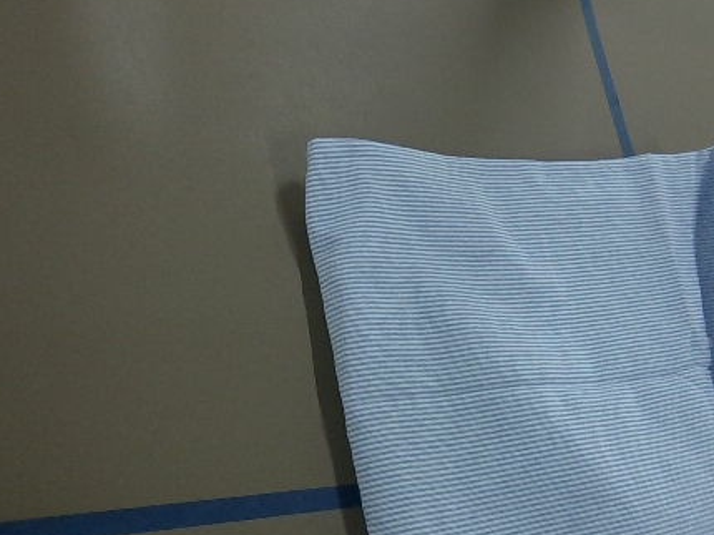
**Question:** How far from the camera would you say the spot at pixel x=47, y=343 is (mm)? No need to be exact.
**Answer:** 319

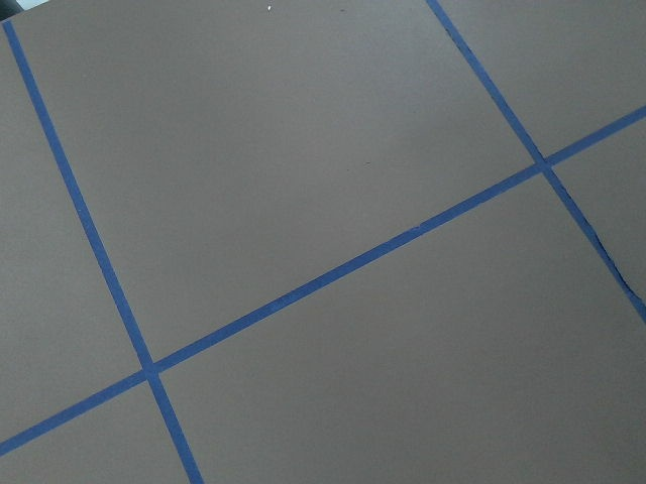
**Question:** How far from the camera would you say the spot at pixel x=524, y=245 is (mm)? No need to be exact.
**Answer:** 419

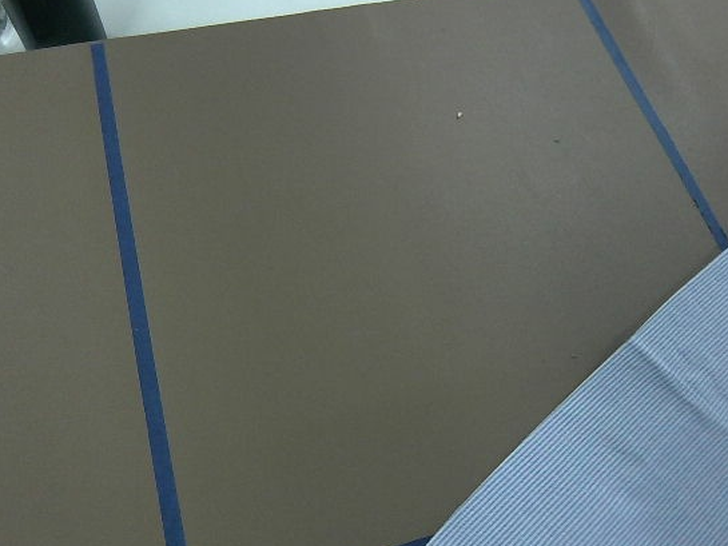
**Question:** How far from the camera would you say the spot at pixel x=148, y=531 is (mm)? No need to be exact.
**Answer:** 328

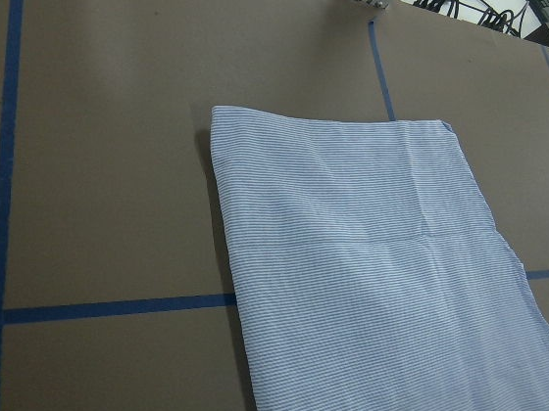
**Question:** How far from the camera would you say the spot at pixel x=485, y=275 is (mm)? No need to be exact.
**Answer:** 514

